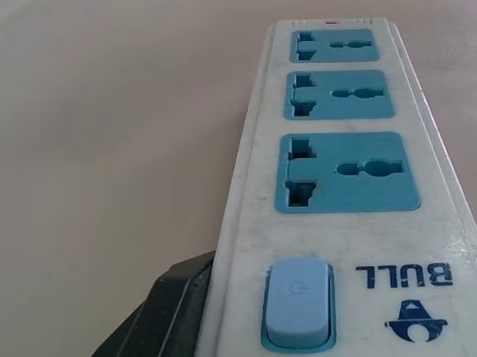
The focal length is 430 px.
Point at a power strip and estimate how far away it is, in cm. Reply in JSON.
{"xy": [360, 349], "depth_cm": 6.9}
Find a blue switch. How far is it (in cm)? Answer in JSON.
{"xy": [300, 307], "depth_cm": 7.1}
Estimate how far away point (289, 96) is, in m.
0.13
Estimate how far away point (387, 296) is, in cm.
7.5
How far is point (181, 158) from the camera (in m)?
0.17
